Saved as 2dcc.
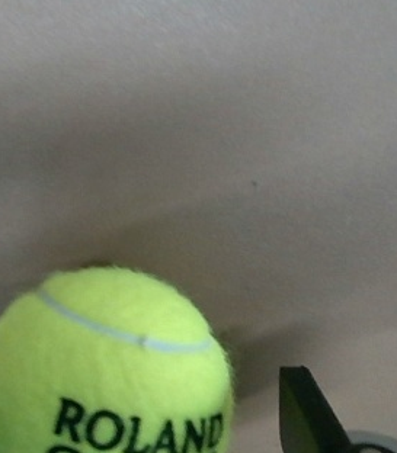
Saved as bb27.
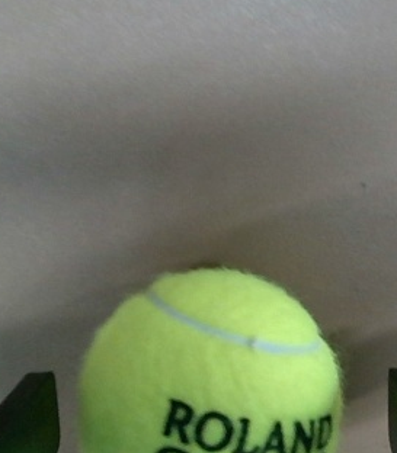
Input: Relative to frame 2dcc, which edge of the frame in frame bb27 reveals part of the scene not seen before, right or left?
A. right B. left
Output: B
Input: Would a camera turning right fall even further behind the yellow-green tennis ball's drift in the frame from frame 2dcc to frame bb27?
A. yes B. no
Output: B
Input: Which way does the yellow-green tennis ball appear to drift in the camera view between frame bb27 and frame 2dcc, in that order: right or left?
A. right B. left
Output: B
